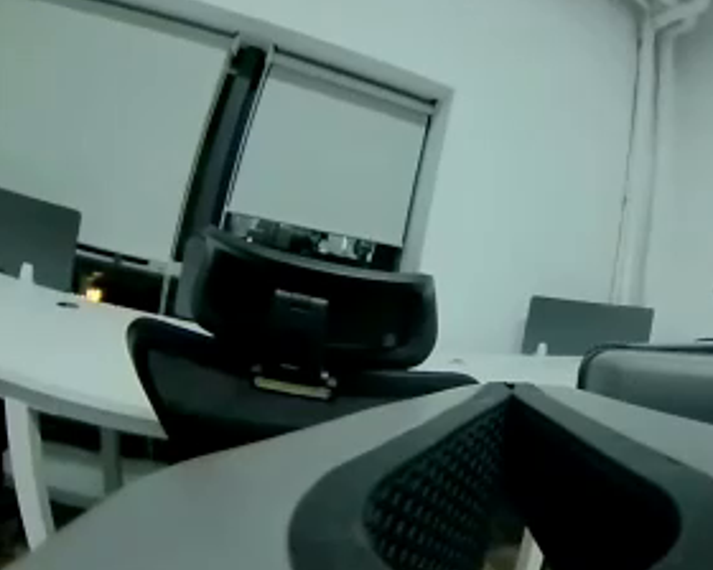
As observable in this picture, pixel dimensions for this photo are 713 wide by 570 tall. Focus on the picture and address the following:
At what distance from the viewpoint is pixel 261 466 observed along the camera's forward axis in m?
0.093

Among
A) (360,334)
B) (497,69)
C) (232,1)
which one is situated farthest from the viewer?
(497,69)

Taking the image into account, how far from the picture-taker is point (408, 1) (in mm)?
1234

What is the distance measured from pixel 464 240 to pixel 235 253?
107.3 centimetres

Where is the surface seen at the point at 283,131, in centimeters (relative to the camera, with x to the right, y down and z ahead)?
(-29.1, -55.2, 141.7)

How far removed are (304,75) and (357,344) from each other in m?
1.252

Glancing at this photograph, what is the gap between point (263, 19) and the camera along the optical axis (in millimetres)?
1173

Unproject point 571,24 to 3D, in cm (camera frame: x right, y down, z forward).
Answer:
(95.1, -124.0, 135.5)

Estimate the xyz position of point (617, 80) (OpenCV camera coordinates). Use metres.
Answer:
(1.260, -1.018, 1.439)

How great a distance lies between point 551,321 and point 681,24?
6.095ft

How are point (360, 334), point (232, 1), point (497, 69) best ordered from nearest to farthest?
point (360, 334), point (232, 1), point (497, 69)

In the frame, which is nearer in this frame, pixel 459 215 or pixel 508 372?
pixel 508 372

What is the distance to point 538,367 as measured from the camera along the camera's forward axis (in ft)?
4.180

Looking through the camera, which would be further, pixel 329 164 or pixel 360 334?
pixel 329 164

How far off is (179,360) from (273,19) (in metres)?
1.170

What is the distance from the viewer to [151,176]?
1.326 meters

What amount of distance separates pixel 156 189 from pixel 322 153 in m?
0.594

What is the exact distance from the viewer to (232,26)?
4.091ft

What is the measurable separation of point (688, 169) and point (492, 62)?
3.942ft

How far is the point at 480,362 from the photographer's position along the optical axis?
51.53 inches

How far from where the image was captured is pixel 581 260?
1523 mm

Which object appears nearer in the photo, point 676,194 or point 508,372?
point 508,372

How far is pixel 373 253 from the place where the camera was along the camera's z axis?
1566 millimetres
